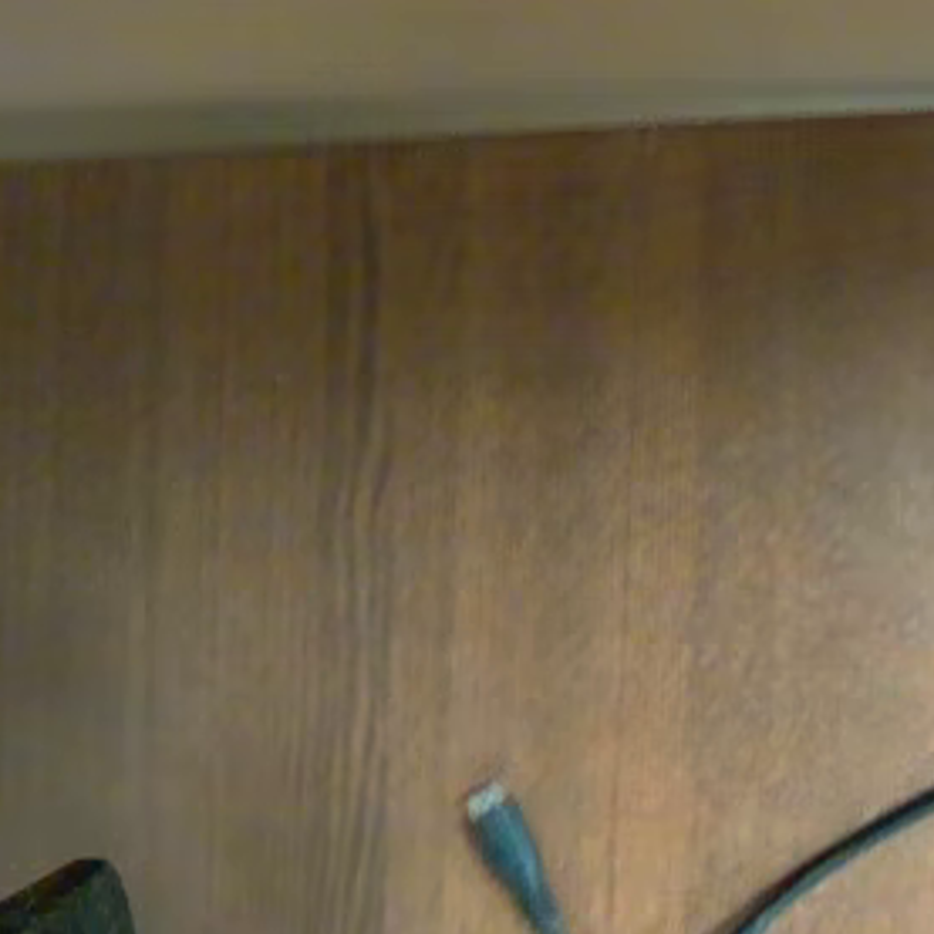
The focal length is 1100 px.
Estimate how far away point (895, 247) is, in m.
0.329
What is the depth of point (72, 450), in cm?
39.1
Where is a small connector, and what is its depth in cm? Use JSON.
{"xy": [500, 831], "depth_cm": 35.5}
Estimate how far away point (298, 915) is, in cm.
37.3
